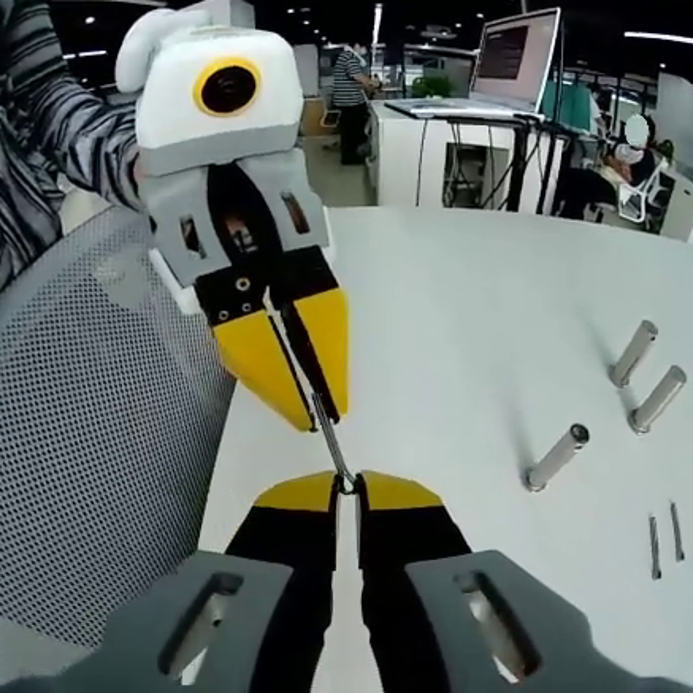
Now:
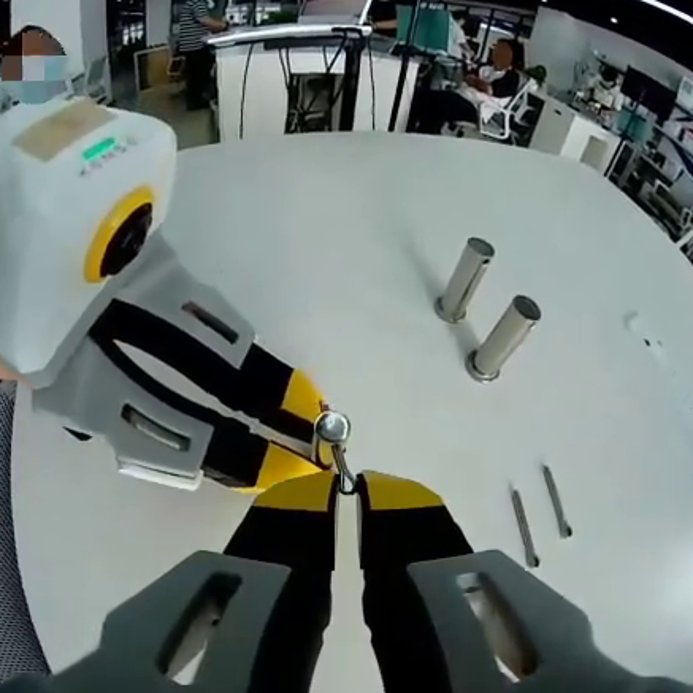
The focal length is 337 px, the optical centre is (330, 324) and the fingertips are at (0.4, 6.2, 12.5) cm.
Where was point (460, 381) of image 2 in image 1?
[622, 434]
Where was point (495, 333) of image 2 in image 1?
[653, 395]
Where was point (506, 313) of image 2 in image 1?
[664, 379]
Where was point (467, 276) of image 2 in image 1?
[637, 350]
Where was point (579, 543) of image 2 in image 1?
[688, 565]
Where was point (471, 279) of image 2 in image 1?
[640, 353]
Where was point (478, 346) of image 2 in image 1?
[638, 406]
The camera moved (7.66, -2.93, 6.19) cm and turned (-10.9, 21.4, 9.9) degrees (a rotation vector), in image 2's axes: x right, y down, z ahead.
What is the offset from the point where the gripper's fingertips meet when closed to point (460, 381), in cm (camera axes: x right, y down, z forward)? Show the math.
Match in image 1: (622, 434)
Lens distortion: too large to triangulate
Estimated depth: about 21.0 cm
Right of the camera: about 8.6 cm
Down from the camera: about 3.8 cm
From the fingertips = (right, down, depth) - fingertips = (8.6, 3.8, 21.0) - (0.4, 6.2, 12.5) = (8.2, -2.4, 8.5) cm
Would closing now pinch that exact spot? no
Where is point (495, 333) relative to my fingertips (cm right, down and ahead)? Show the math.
Match in image 1: (653, 395)
Lens distortion: too large to triangulate
Estimated depth: about 19.1 cm
Right of the camera: about 10.2 cm
Down from the camera: about 0.5 cm
From the fingertips = (right, down, depth) - fingertips = (10.2, 0.5, 19.1) - (0.4, 6.2, 12.5) = (9.8, -5.7, 6.6) cm
Would closing now pinch that exact spot? no
